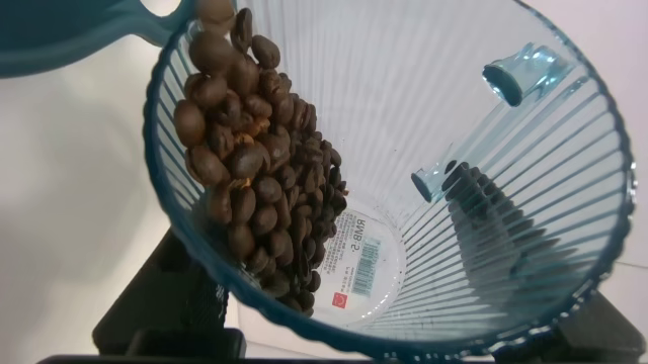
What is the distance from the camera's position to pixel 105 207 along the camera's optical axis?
214mm

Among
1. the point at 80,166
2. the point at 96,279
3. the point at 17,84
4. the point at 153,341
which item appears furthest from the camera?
the point at 96,279

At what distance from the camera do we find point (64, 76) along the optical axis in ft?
0.542

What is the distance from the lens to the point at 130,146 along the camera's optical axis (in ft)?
0.746

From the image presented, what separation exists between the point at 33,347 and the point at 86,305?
3.6 centimetres

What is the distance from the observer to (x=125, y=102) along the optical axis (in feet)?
0.699

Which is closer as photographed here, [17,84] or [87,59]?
[17,84]

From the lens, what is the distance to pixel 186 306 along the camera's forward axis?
7.0 centimetres

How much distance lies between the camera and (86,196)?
0.196 meters

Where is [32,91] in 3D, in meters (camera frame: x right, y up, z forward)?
(-0.134, 0.044, 0.151)

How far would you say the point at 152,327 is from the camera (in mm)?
65

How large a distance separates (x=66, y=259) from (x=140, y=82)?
121mm

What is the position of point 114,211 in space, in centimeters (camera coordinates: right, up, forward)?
(-14.2, -1.8, 22.4)

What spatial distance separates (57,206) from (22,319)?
0.059 meters

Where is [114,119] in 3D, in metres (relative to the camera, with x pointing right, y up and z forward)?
(-0.131, 0.042, 0.207)

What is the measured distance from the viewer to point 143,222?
26.1cm

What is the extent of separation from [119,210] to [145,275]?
0.606 ft

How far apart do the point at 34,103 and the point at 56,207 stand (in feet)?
0.184

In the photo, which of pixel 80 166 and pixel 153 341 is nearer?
pixel 153 341

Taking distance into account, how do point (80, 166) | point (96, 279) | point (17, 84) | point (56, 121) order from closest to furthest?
1. point (17, 84)
2. point (56, 121)
3. point (80, 166)
4. point (96, 279)

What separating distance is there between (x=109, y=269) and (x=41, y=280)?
0.056 m

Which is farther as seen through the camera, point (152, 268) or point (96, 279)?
point (96, 279)

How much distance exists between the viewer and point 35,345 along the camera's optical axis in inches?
7.09
